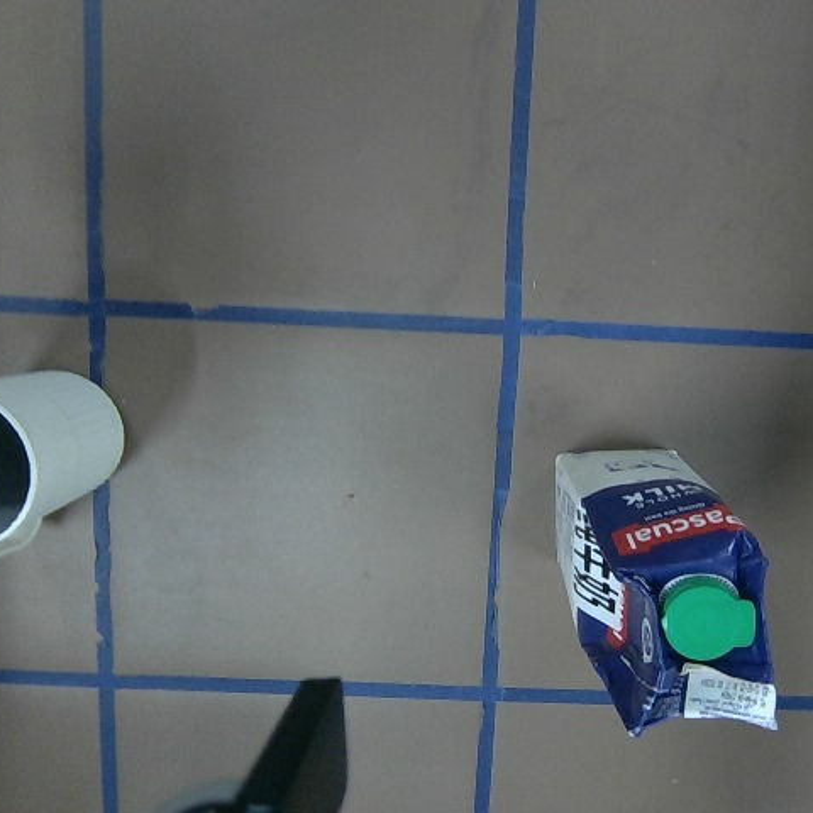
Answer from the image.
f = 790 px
Q1. Describe the move, relative to the hand, that would put the fingertips at the cup.
A1. Move the gripper 25 centimetres left, 2 centimetres up and 24 centimetres forward.

